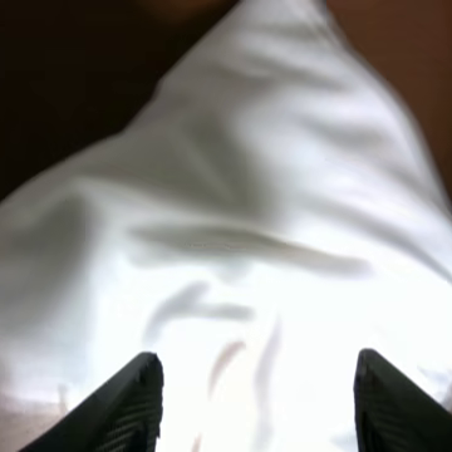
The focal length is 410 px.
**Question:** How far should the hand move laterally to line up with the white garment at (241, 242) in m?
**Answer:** 0.003 meters to the left

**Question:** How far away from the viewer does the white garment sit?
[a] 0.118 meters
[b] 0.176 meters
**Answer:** b

